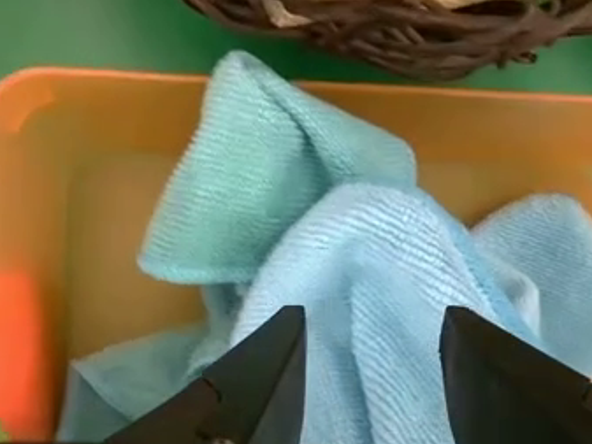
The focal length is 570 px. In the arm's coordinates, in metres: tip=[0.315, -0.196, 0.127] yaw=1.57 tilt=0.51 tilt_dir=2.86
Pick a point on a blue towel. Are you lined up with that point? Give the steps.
Blue towel: pixel (306, 227)
Spot straight below the gripper: (325, 329)
Gap right in the picture ≈ -0.005 m
Gap up in the picture ≈ 0.026 m
Picture right, in the arm's axes = (cos(yaw), sin(yaw)) = (cos(1.57), sin(1.57)) = (0.001, 1.000)
Picture up, in the arm's axes = (-sin(yaw), cos(yaw)) = (-1.000, 0.001)
Move = gap right * picture right + gap up * picture up = -0.005 * (0.001, 1.000) + 0.026 * (-1.000, 0.001) = (-0.026, -0.005) m
Goal = tip + move = (0.315, -0.196) + (-0.026, -0.005) = (0.289, -0.201) m
Length of the move = sqrt((-0.026)^2 + (-0.005)^2) = 0.026 m
Lined up (within 0.02 m)? 0.026 >= 0.02, so no
